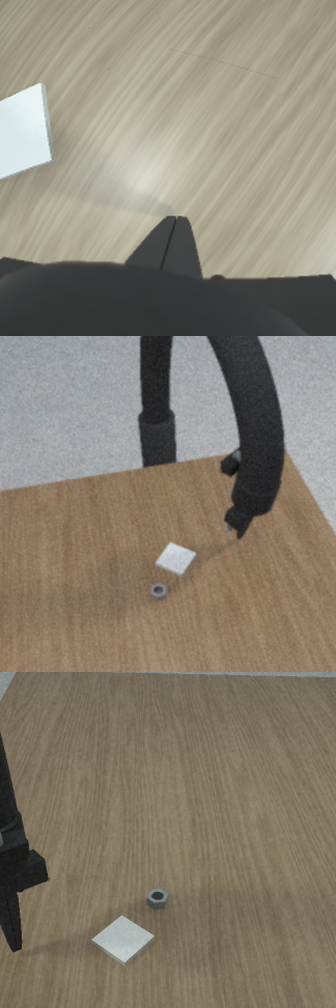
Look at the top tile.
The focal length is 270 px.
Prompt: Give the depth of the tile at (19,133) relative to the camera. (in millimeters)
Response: 166 mm

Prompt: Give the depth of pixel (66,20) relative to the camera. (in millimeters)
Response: 173 mm

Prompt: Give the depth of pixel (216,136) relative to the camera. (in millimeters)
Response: 161 mm

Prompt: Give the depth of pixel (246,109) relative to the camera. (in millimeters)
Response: 160 mm

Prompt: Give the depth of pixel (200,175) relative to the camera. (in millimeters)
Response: 161 mm

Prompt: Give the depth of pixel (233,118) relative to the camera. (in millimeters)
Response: 160 mm

